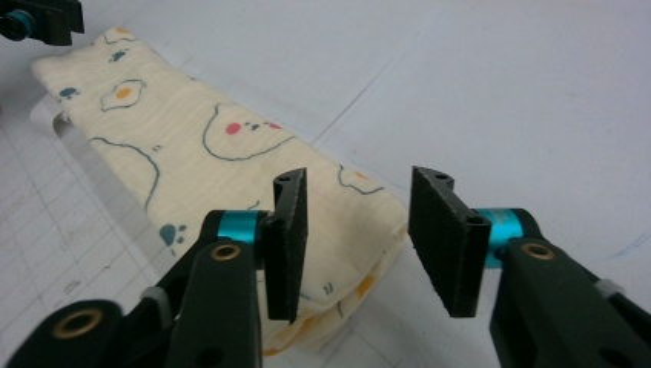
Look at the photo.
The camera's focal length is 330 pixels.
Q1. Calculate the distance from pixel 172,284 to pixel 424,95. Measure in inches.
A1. 5.8 in

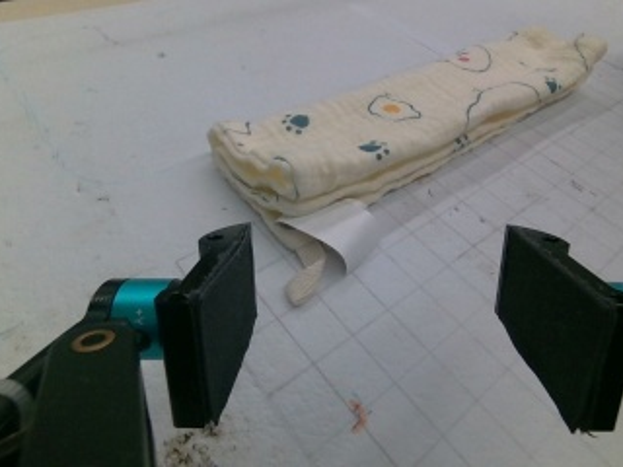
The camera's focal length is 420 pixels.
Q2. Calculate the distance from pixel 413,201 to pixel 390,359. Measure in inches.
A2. 3.6 in

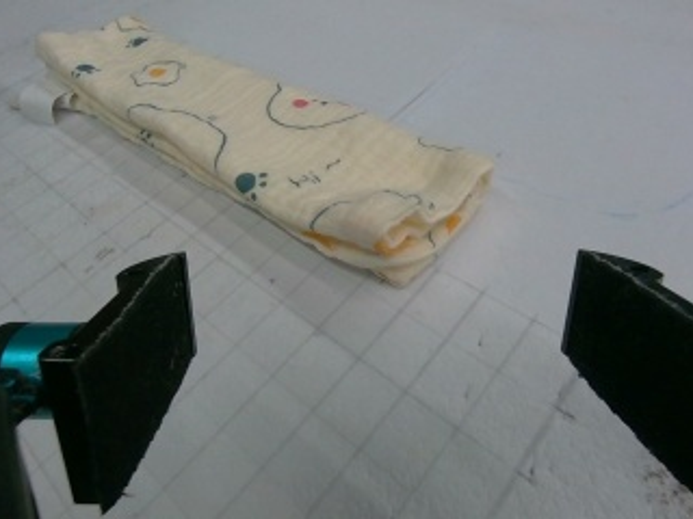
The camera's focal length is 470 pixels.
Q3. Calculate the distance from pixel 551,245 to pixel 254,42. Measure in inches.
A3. 9.6 in

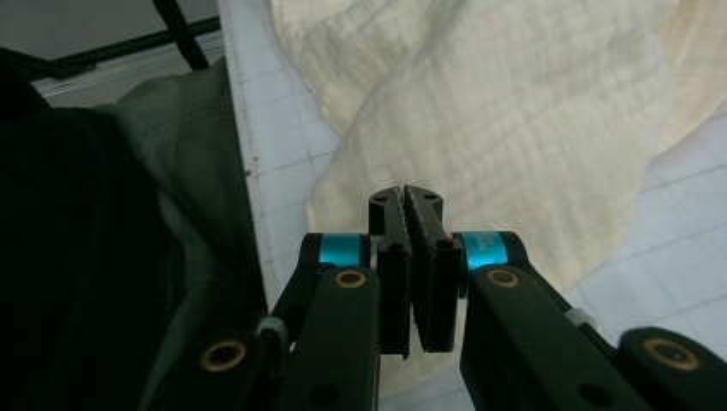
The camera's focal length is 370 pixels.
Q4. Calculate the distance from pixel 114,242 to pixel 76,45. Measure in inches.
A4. 57.8 in

